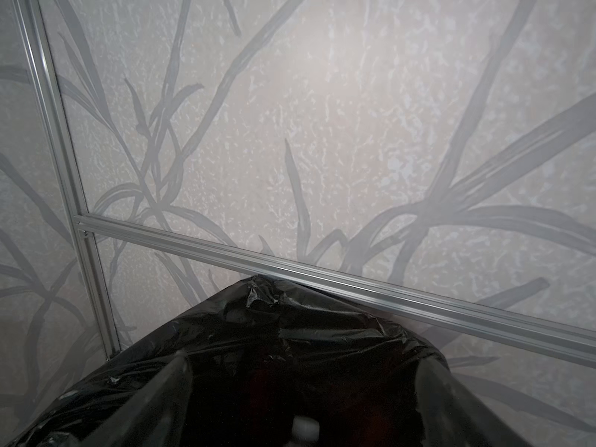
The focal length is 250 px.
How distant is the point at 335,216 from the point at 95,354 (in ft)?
2.695

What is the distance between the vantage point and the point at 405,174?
351 mm

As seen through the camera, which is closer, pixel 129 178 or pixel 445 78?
pixel 445 78

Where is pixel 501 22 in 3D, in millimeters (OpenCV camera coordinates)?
(221, -204, 272)

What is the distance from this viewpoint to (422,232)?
36.4cm

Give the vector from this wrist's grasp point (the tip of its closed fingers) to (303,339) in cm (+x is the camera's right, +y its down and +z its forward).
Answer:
(0.9, 11.5, 29.0)

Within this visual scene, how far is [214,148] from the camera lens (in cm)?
46.1

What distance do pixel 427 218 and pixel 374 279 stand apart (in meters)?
0.124

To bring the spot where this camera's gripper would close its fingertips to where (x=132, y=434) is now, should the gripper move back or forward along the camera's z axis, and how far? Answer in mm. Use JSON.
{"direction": "back", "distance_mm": 31}

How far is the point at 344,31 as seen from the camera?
0.331 m

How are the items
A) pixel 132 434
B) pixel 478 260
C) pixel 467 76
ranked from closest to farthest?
pixel 132 434 < pixel 467 76 < pixel 478 260

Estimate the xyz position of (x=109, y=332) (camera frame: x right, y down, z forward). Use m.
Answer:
(-0.557, 0.303, 0.746)

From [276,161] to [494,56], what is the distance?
0.992 feet

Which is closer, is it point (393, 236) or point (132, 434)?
point (132, 434)

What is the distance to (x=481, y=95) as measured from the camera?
296 millimetres

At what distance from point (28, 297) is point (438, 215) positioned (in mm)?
873

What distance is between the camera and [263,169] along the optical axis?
0.436 metres

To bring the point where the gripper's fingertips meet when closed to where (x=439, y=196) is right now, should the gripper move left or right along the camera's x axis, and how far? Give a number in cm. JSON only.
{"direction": "right", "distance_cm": 19.4}

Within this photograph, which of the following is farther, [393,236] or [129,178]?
[129,178]

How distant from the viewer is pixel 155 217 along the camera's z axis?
56.9 centimetres

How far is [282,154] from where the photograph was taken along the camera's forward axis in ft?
1.359

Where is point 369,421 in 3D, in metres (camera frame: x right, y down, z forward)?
(0.097, 0.251, 0.336)

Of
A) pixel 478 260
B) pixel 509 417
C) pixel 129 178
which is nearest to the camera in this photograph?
pixel 478 260

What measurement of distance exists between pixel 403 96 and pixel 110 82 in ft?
1.811

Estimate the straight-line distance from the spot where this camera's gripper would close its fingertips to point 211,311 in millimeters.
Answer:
272

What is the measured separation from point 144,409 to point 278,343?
0.375 m

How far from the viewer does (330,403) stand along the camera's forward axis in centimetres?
37.3
